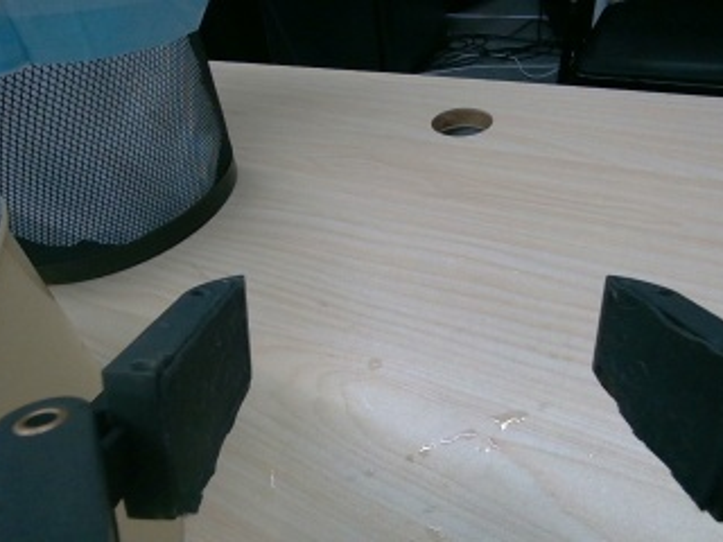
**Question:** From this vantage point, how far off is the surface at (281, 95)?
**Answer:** 49.5 centimetres.

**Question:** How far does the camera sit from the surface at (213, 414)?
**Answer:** 8.1 centimetres.

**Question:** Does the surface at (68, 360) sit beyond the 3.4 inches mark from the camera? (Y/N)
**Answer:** Y.

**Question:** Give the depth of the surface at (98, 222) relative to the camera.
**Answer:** 30.3 centimetres.

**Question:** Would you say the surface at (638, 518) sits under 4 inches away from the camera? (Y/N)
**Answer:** N.

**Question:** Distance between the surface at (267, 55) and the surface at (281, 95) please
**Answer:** 137.8 centimetres.

